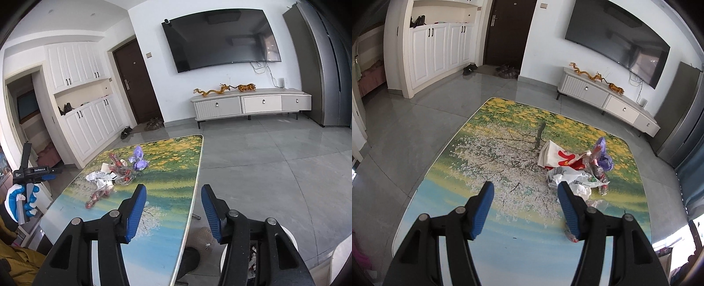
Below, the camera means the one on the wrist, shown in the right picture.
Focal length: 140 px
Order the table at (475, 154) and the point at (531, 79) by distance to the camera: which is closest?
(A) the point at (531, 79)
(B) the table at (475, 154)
B
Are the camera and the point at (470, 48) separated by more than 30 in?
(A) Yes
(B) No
A
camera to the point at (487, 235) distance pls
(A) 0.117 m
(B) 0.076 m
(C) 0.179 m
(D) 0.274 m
C
